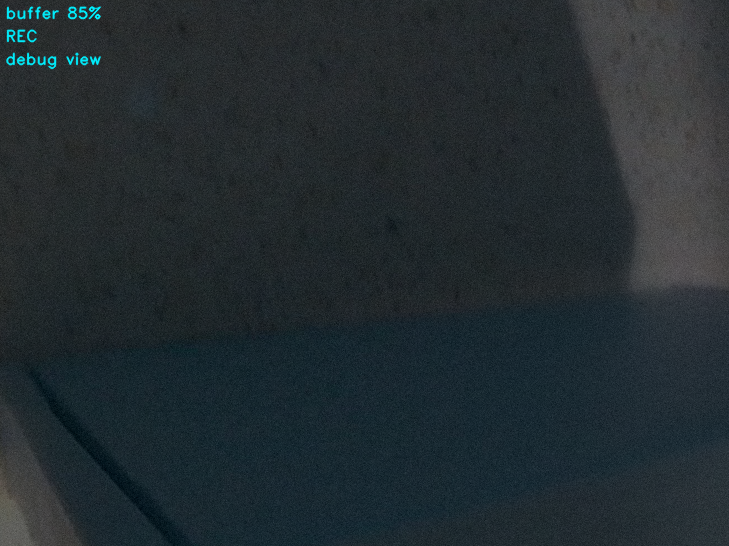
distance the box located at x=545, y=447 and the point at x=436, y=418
roughly 0.8 in
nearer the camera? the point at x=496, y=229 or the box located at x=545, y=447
the box located at x=545, y=447
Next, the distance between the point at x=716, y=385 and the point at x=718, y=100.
roughly 7.5 in
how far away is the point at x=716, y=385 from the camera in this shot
roughly 5.3 in
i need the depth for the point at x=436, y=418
roughly 4.9 in
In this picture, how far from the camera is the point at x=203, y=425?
roughly 4.9 in
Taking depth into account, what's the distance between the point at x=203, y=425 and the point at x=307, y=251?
roughly 4.0 in
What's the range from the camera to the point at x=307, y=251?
roughly 8.8 in
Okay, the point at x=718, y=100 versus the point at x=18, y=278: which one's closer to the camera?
the point at x=18, y=278
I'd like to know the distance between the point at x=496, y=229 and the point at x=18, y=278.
roughly 5.1 in
